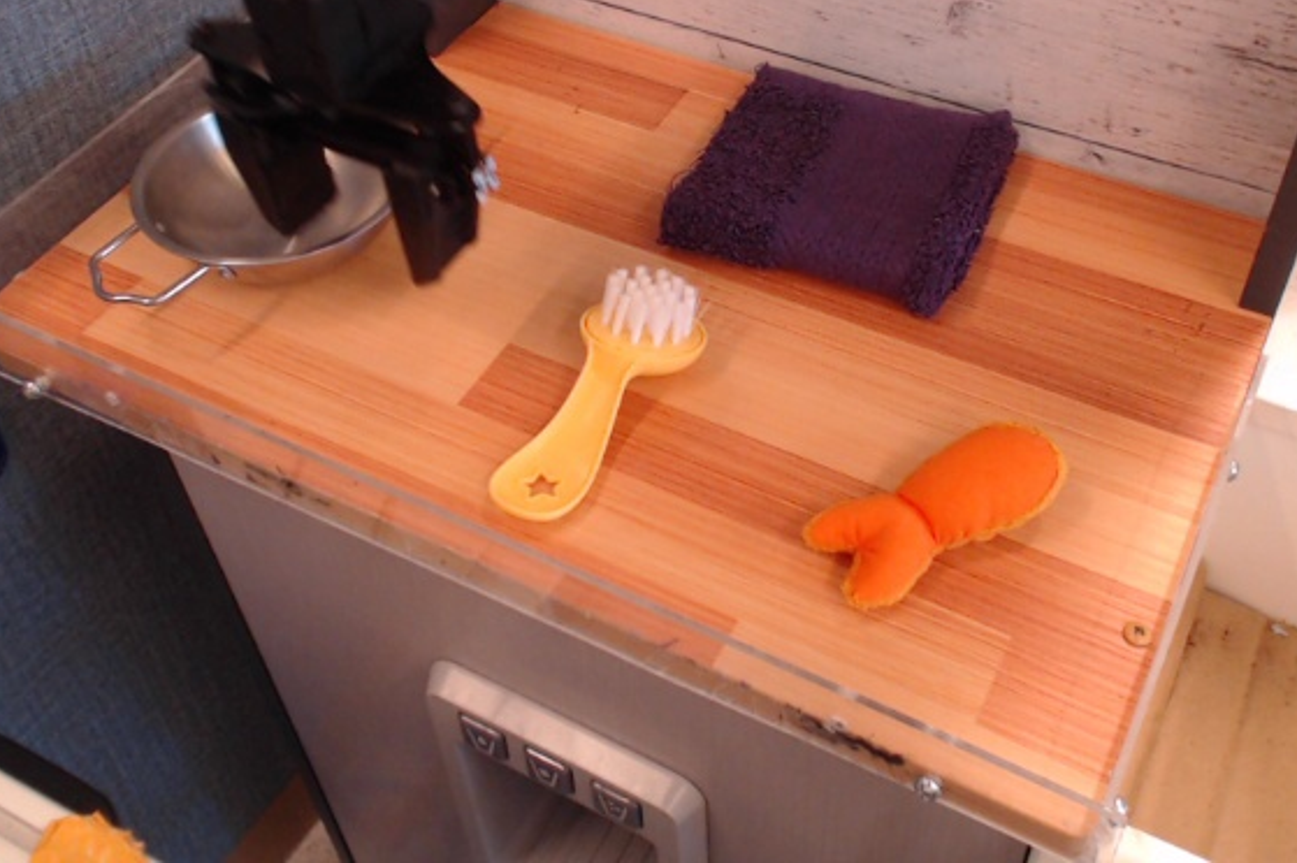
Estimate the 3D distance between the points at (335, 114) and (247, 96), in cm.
2.9
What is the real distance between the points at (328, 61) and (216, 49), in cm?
5.2
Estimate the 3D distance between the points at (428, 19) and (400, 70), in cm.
2.3
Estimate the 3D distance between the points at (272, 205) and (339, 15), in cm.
8.8
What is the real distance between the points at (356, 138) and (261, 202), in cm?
5.4
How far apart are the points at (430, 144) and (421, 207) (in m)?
0.02
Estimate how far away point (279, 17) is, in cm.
38.7
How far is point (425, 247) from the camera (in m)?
0.42
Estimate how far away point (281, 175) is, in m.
0.45
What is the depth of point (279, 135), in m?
0.44
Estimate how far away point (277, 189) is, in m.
0.45
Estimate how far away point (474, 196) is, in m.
0.41
